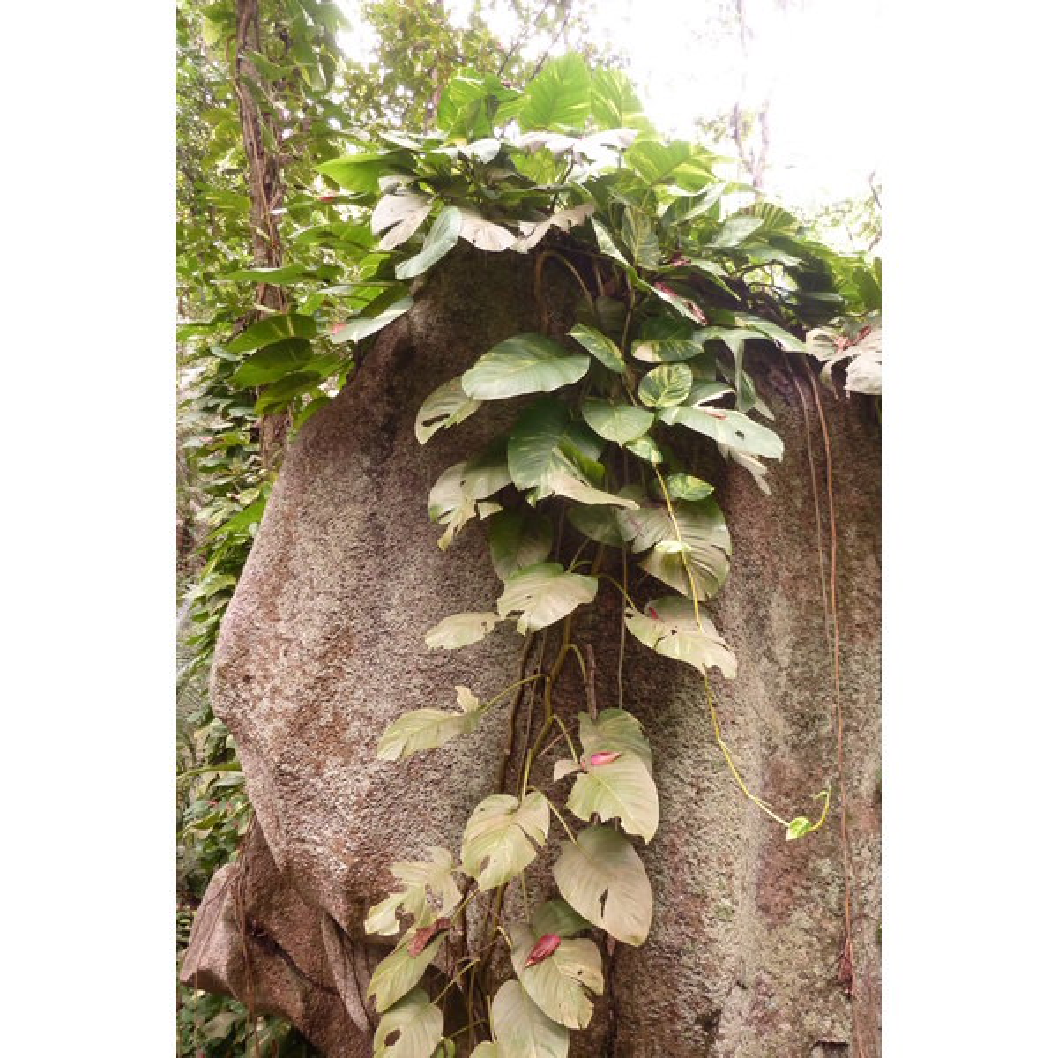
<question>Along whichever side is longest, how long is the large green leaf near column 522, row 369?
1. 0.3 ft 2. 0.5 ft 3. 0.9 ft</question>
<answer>3.</answer>
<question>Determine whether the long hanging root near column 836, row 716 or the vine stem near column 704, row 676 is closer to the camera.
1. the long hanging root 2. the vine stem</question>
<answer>2.</answer>
